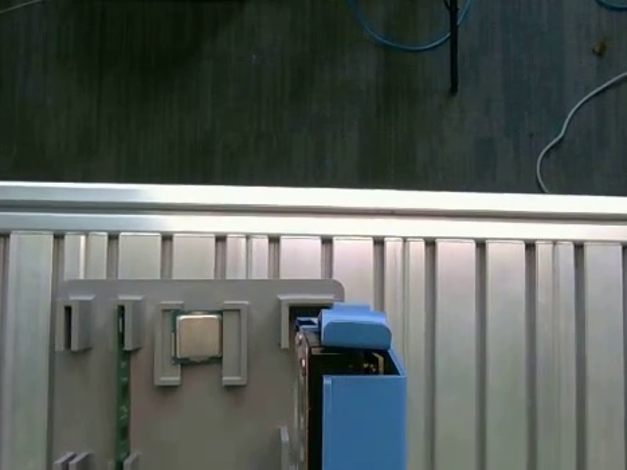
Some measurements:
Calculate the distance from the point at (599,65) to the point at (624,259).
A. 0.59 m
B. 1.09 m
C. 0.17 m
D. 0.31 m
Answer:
B. 1.09 m
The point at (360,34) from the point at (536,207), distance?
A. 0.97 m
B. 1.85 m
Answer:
A. 0.97 m
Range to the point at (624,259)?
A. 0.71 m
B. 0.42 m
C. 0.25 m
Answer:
B. 0.42 m
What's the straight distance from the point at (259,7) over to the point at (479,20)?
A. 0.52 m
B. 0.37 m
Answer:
A. 0.52 m
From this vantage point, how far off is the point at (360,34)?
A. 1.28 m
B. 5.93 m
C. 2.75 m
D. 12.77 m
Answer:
A. 1.28 m
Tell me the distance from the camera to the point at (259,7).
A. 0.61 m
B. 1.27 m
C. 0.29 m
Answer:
B. 1.27 m
